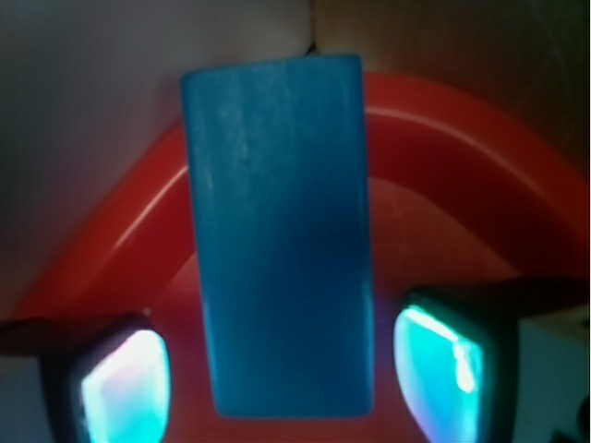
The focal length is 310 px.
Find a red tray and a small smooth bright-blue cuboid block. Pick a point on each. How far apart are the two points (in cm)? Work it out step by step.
Red tray: pixel (475, 202), depth ≈ 6.0 cm
Small smooth bright-blue cuboid block: pixel (275, 128), depth ≈ 5.1 cm
Difference across the image ≈ 4.2 cm
Depth difference = 6.0 - 5.1 = 0.9 cm
Distance = sqrt(difference across the image^2 + depth difference^2) = sqrt(4.2^2 + 0.9^2) = 4.3 cm
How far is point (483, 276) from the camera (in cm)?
6.3
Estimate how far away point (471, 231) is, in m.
0.064
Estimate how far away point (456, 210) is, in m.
0.064
